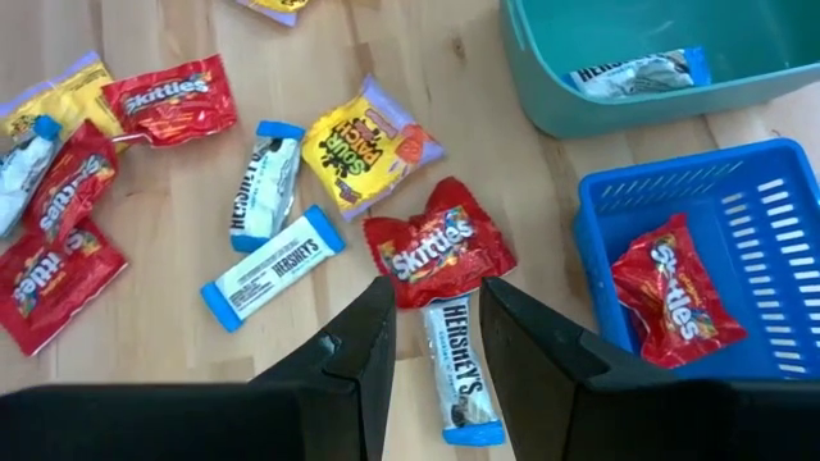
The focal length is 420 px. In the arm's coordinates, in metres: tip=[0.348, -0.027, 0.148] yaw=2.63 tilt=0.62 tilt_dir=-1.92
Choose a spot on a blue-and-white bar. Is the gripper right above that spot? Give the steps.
Blue-and-white bar: at (458, 365)
Where the gripper would land: (453, 320)
Offset right in the picture ≈ 0.002 m
Offset up in the picture ≈ -0.025 m
Picture right, in the arm's axes = (cos(yaw), sin(yaw)) = (cos(2.63), sin(2.63)) = (-0.872, 0.490)
Picture up, in the arm's axes = (-sin(yaw), cos(yaw)) = (-0.490, -0.872)
Move = offset right × picture right + offset up × picture up = 0.002 × (-0.872, 0.490) + (-0.025) × (-0.490, -0.872) = (0.011, 0.023) m
New position = tip + move = (0.348, -0.027) + (0.011, 0.023) = (0.359, -0.004) m
Length of the move = √(0.011² + 0.023²) = 0.025 m
Lined up (within 0.02 m)? 0.025 ≥ 0.02, so no
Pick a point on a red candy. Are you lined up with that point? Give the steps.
Red candy: at (437, 250)
Where the gripper would land: (453, 320)
Offset right in the picture ≈ -0.009 m
Offset up in the picture ≈ 0.040 m
Picture right, in the arm's axes = (cos(yaw), sin(yaw)) = (cos(2.63), sin(2.63)) = (-0.872, 0.490)
Picture up, in the arm's axes = (-sin(yaw), cos(yaw)) = (-0.490, -0.872)
Move = offset right × picture right + offset up × picture up = -0.009 × (-0.872, 0.490) + 0.040 × (-0.490, -0.872) = (-0.012, -0.039) m
New position = tip + move = (0.348, -0.027) + (-0.012, -0.039) = (0.336, -0.066) m
Length of the move = √((-0.012)² + (-0.039)²) = 0.041 m
Lined up (within 0.02 m)? 0.041 ≥ 0.02, so no
